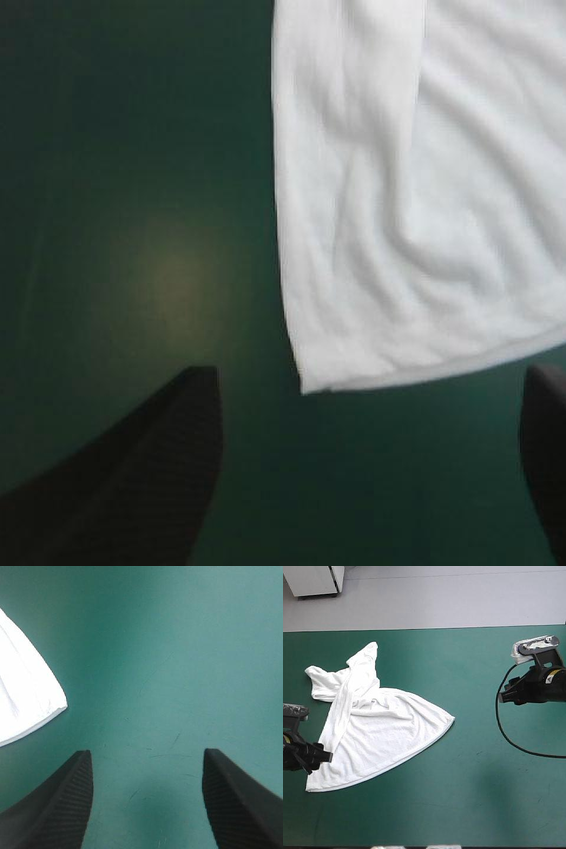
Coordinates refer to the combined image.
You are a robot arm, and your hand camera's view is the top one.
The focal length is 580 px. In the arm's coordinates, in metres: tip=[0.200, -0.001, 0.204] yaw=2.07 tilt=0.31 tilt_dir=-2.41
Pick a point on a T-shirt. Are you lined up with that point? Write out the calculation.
T-shirt: pixel (503, 177)
Going straight down, the gripper lands at: (394, 304)
Error right in the picture: about 0.049 m
Error up in the picture: about 0.054 m
Picture right, in the arm's axes = (cos(yaw), sin(yaw)) = (cos(2.07), sin(2.07)) = (-0.479, 0.878)
Picture up, in the arm's axes = (-sin(yaw), cos(yaw)) = (-0.878, -0.479)
Move = error right * picture right + error up * picture up = 0.049 * (-0.479, 0.878) + 0.054 * (-0.878, -0.479) = (-0.071, 0.017) m
Target = tip + move = (0.200, -0.001) + (-0.071, 0.017) = (0.129, 0.016) m
Distance to move = sqrt((-0.071)^2 + 0.017^2) = 0.073 m
Lined up (within 0.02 m)? 0.073 >= 0.02, so no
